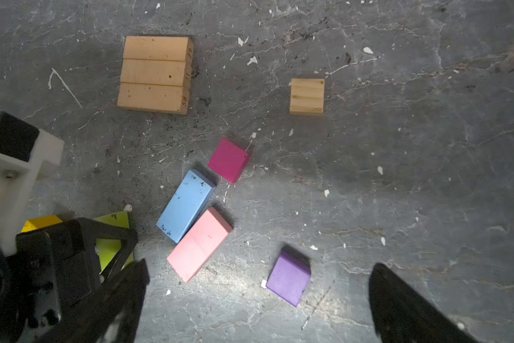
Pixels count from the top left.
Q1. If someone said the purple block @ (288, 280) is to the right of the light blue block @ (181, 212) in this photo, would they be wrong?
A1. no

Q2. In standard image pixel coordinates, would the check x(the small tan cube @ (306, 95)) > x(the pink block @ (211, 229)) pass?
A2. yes

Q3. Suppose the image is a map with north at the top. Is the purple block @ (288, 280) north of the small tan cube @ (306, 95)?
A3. no

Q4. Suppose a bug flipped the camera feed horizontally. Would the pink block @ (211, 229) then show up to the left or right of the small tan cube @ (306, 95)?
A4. right

